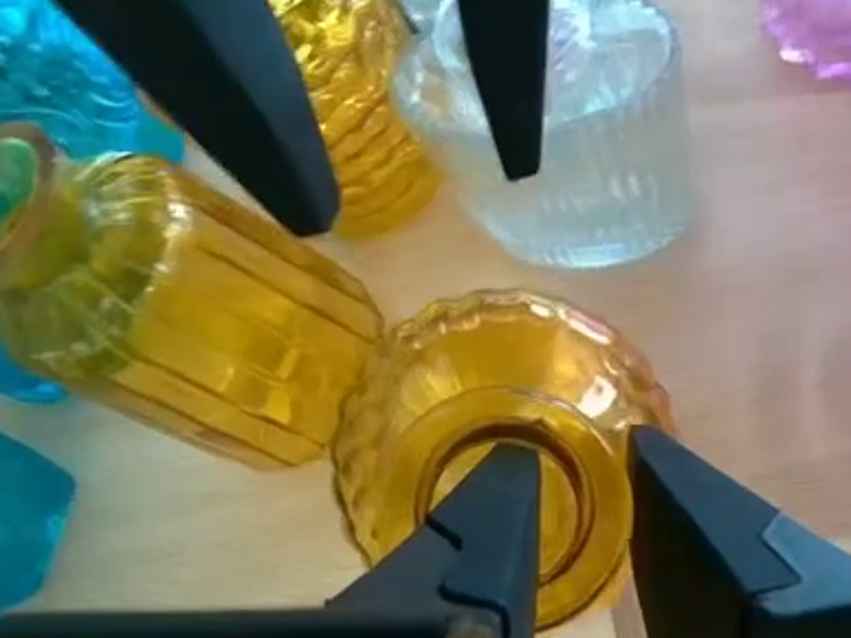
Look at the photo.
fingertips → the amber vase seen at (337, 7): 0.134m.
fingertips → the yellow vase seen at (161, 300): 0.100m.
